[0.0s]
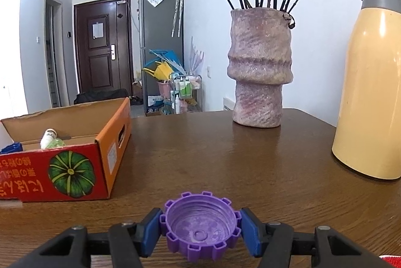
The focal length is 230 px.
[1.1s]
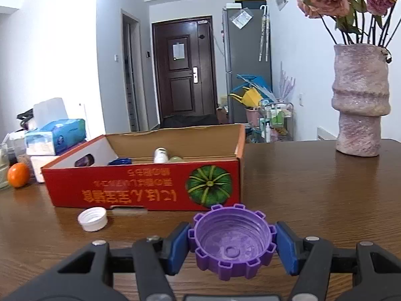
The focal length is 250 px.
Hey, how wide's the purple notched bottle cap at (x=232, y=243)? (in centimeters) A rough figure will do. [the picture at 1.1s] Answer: 4 cm.
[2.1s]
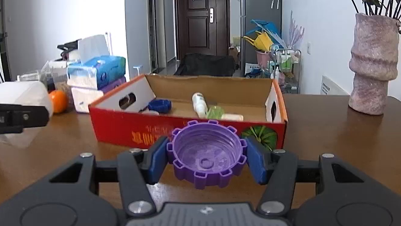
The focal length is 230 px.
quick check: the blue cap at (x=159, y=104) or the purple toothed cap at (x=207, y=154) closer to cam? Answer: The purple toothed cap.
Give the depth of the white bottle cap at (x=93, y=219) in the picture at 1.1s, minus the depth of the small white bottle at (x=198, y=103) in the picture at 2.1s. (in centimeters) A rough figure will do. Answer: -20 cm.
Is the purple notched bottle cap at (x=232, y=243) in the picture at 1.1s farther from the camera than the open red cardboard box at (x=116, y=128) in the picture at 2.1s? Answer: Nope.
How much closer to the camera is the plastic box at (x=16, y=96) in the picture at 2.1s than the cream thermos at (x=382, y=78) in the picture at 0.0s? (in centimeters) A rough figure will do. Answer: 8 cm.
